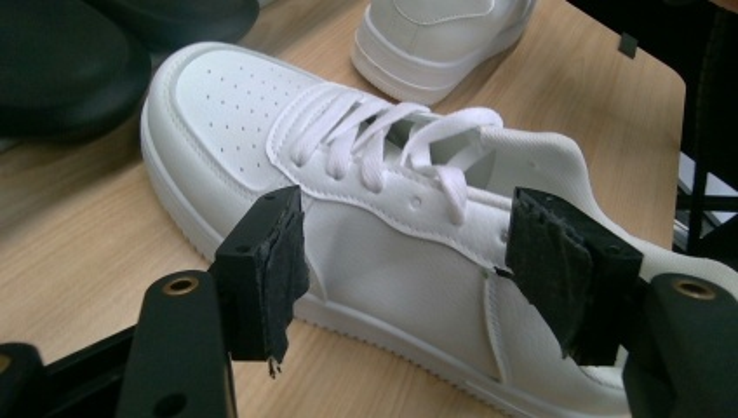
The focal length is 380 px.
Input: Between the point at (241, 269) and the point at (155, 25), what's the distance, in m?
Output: about 0.197 m
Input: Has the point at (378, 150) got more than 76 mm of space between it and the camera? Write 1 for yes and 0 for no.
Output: 1
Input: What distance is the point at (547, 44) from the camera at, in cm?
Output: about 38.8 cm
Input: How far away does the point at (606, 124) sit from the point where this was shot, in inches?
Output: about 13.6 in
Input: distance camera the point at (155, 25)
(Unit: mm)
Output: about 204 mm
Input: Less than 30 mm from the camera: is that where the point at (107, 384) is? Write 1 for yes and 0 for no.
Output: 0
